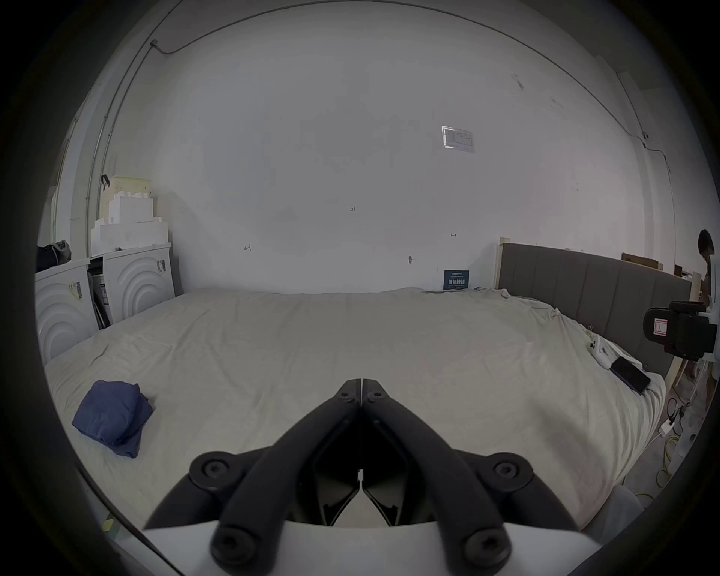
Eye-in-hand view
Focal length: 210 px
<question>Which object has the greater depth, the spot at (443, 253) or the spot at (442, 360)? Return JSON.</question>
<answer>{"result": "spot at (443, 253)"}</answer>
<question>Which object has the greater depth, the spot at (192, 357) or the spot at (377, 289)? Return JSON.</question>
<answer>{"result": "spot at (377, 289)"}</answer>
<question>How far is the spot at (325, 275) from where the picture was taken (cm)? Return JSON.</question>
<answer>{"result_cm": 121.8}</answer>
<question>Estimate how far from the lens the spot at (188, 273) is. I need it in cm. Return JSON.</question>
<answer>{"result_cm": 118.4}</answer>
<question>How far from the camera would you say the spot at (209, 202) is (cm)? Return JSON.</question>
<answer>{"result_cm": 108.1}</answer>
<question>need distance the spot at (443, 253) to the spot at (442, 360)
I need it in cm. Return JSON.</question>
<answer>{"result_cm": 86.7}</answer>
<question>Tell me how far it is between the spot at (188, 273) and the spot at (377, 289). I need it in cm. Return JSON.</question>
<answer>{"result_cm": 132.7}</answer>
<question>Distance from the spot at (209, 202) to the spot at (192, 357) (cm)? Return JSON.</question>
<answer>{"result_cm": 111.4}</answer>
